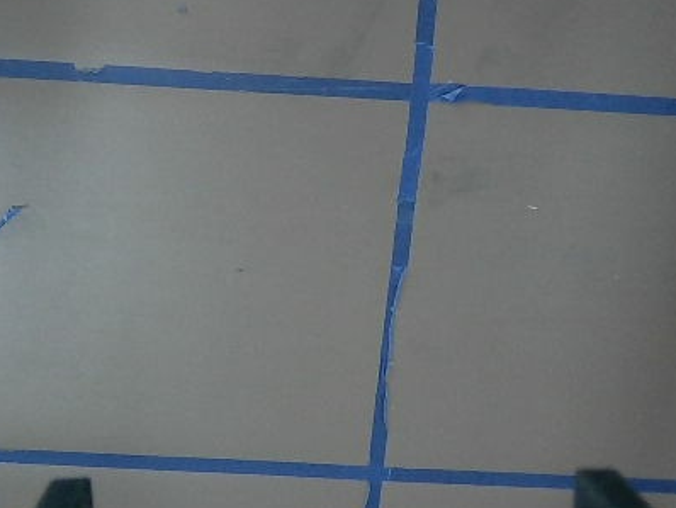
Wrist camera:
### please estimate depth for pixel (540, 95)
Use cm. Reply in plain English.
I'd estimate 44.1 cm.

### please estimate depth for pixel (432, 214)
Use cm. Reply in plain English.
I'd estimate 45.7 cm.

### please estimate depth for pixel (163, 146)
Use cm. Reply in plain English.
I'd estimate 42.8 cm.

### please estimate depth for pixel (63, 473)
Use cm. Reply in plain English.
I'd estimate 48.5 cm.

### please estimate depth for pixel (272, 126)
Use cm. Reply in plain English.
I'd estimate 43.1 cm.

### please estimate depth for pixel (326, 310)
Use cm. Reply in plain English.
I'd estimate 46.9 cm.

